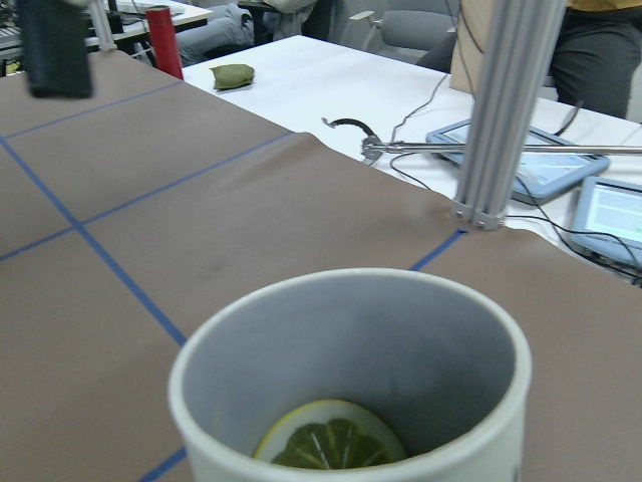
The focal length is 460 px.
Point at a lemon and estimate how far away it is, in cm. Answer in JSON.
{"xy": [324, 434], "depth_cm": 23.1}
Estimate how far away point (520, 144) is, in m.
0.524
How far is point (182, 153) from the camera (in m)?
0.810
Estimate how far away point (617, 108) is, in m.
1.240
